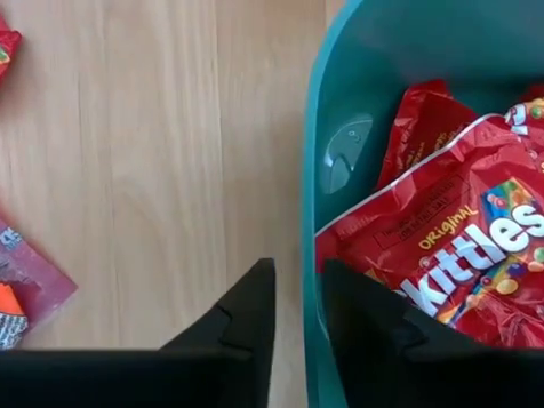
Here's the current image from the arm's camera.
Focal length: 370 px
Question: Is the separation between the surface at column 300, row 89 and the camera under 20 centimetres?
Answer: yes

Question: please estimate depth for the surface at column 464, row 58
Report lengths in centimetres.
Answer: 13 centimetres

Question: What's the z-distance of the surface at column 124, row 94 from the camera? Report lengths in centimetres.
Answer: 15 centimetres

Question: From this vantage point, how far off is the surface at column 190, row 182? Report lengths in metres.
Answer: 0.16 metres

